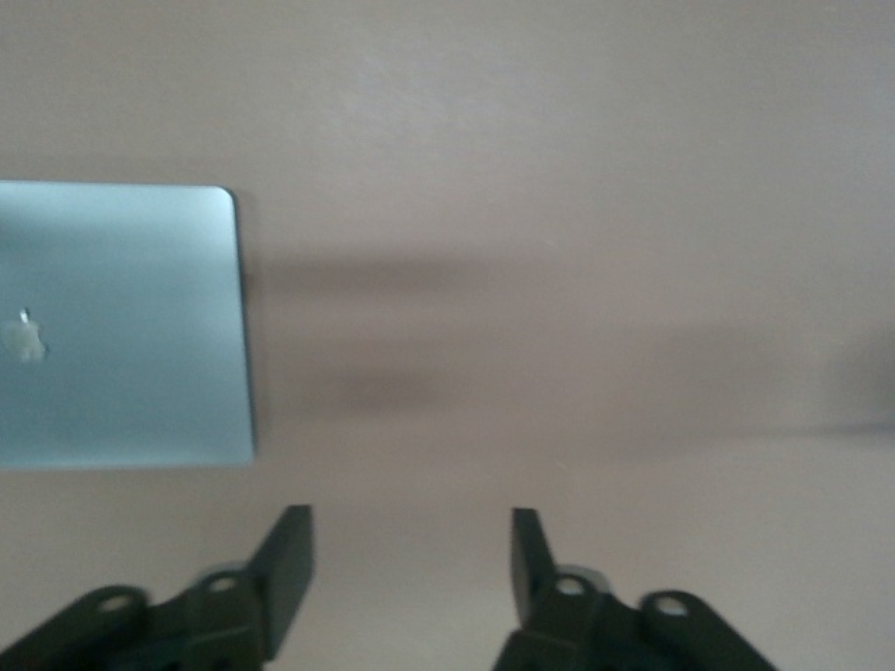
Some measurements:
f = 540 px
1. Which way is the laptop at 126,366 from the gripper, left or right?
Left.
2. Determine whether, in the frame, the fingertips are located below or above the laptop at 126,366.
Below.
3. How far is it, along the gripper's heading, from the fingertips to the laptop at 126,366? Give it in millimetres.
About 236 millimetres.
